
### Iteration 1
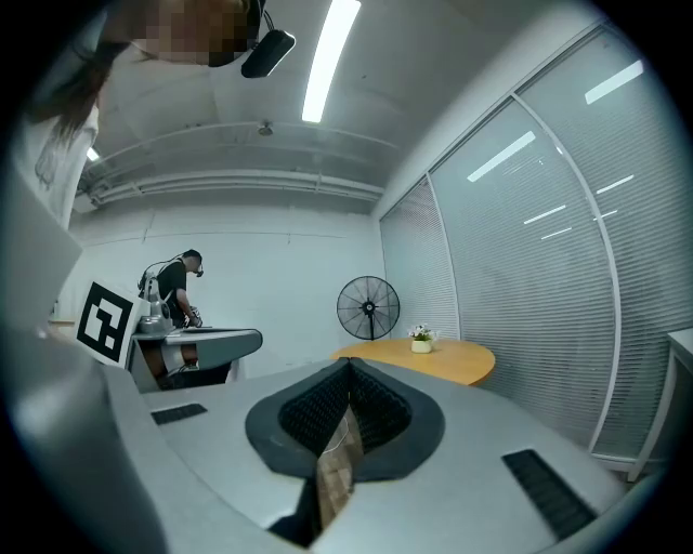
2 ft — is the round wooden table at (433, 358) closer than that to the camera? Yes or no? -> no

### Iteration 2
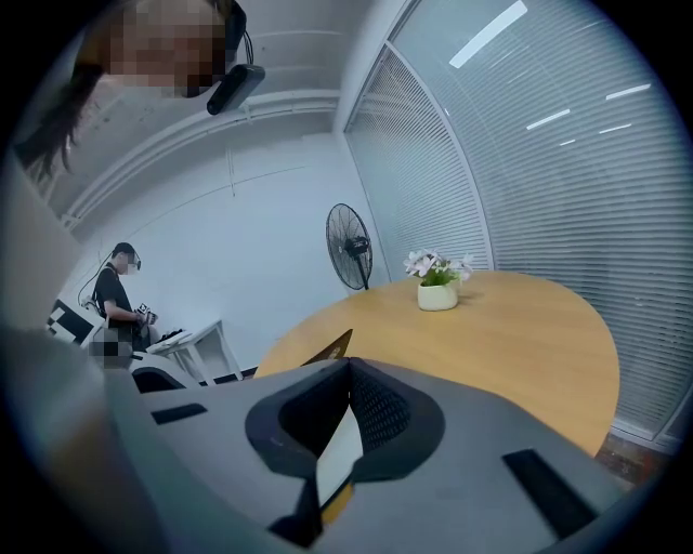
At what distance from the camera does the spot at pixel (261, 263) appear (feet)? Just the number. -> 5.3
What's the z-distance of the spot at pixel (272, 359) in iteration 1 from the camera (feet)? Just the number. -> 6.2

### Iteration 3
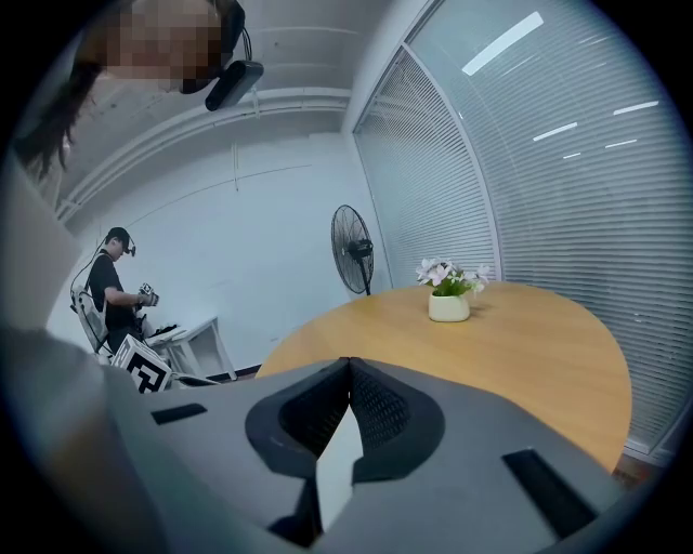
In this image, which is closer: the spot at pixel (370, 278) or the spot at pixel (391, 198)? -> spot at pixel (391, 198)
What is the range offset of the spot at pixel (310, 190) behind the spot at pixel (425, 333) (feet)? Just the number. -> 4.1
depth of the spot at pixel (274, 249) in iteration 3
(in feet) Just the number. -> 5.2
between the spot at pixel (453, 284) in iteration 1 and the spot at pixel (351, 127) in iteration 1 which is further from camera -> spot at pixel (351, 127) in iteration 1
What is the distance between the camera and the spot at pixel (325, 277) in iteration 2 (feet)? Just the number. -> 5.9
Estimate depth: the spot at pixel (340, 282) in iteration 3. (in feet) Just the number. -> 5.9
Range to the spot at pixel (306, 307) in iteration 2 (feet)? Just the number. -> 5.8
